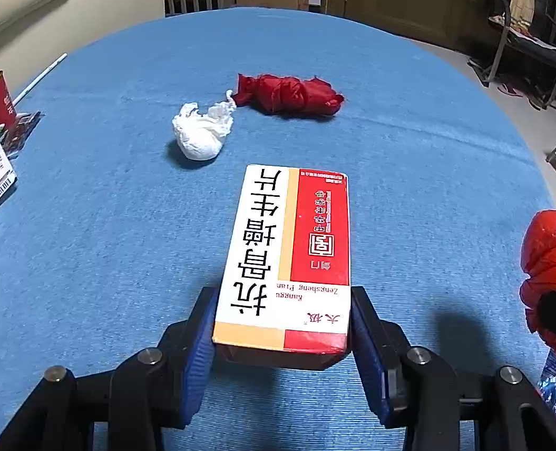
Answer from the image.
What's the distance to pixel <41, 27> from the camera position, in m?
That's 0.42m.
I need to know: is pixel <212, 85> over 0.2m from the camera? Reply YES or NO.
YES.
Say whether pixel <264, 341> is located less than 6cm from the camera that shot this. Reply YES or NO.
NO.
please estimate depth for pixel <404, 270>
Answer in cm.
About 22cm from the camera.
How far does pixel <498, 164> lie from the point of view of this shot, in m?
The camera is 0.30m from pixel <498, 164>.
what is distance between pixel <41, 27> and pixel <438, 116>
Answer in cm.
Around 71cm.
